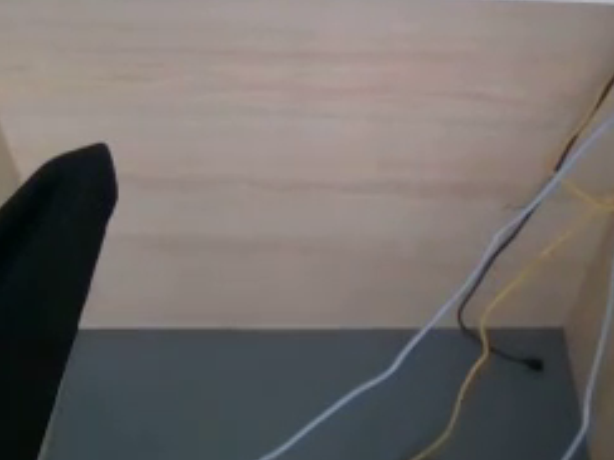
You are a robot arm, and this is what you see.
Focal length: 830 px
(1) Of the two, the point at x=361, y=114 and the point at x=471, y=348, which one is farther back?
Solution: The point at x=471, y=348.
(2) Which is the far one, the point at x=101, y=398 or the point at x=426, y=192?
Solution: The point at x=101, y=398.
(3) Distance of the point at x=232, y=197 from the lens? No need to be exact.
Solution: Approximately 108 centimeters.
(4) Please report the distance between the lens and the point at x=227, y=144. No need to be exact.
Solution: Approximately 101 centimeters.
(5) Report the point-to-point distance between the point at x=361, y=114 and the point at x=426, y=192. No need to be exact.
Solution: Approximately 16 centimeters.
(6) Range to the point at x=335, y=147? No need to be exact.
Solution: Approximately 101 centimeters.
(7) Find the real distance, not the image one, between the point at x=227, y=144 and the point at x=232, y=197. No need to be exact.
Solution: Approximately 9 centimeters.
